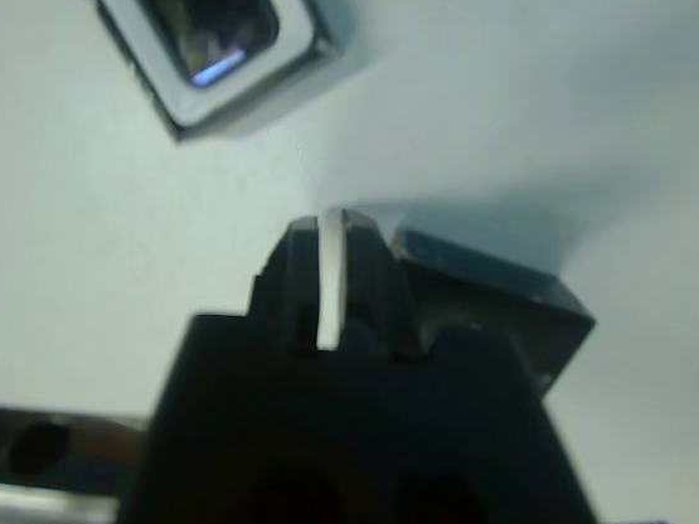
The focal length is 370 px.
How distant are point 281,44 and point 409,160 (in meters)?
0.051

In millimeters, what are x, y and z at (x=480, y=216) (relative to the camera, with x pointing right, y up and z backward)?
(43, 15, -124)

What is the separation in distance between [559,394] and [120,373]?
192mm

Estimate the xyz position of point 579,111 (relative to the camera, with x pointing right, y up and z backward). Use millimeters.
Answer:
(66, 43, -109)

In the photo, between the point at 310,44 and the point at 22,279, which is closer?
the point at 310,44

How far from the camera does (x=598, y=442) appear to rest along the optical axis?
155mm

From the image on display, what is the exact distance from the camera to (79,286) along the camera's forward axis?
0.155 meters

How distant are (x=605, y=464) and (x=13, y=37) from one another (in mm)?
277

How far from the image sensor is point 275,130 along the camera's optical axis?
120 mm

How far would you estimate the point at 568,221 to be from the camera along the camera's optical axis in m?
0.121

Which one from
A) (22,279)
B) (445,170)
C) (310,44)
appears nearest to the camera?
(310,44)

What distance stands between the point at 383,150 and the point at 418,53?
0.029 m

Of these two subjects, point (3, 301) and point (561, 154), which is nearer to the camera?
point (561, 154)

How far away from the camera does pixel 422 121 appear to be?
11.4 cm

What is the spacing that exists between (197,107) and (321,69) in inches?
1.53

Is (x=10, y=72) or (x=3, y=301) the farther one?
(x=3, y=301)

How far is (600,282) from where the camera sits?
12.8 centimetres

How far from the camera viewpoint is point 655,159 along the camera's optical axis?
0.111 meters

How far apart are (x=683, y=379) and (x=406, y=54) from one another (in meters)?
0.150

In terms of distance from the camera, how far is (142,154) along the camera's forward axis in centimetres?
12.8

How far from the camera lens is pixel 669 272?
0.408 ft

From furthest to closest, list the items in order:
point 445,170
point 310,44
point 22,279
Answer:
point 22,279
point 445,170
point 310,44

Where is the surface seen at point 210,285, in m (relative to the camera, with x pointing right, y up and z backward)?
(-0.056, -0.009, -0.147)
